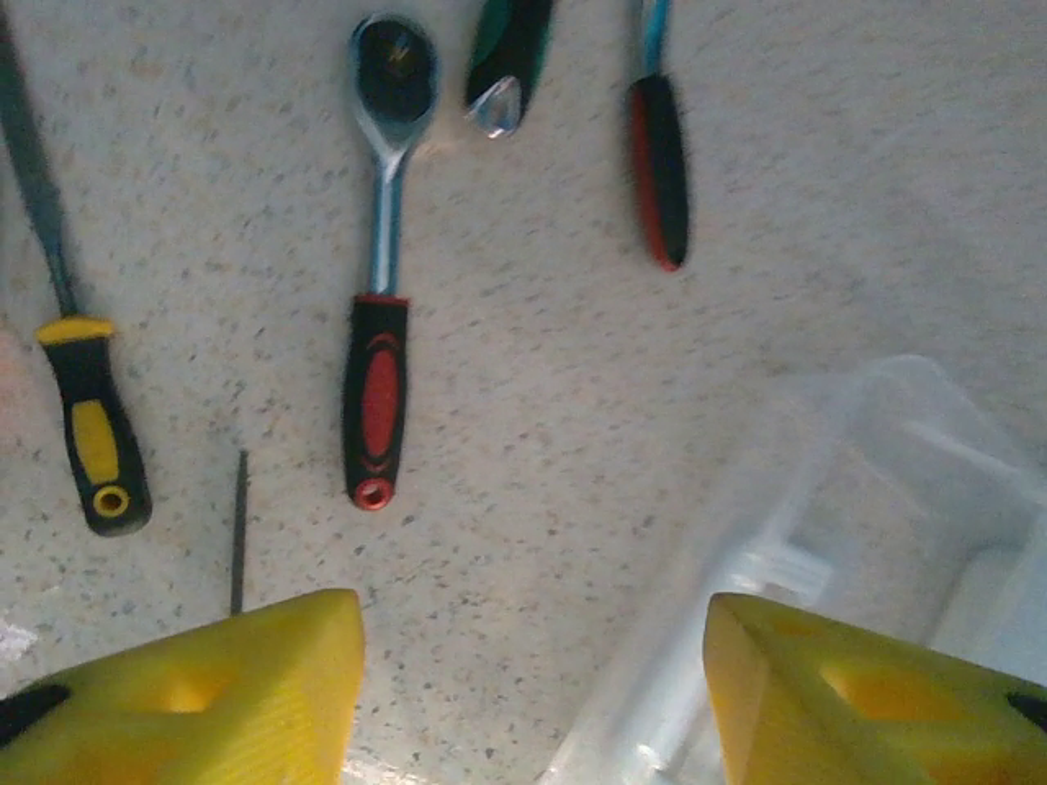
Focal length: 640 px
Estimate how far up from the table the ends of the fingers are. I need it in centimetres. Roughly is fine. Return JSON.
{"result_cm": 13}
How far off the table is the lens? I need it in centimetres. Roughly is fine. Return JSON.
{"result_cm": 21}
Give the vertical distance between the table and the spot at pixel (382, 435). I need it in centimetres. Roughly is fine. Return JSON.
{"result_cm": 2}
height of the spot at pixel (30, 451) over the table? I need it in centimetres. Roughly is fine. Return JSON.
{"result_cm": 0}
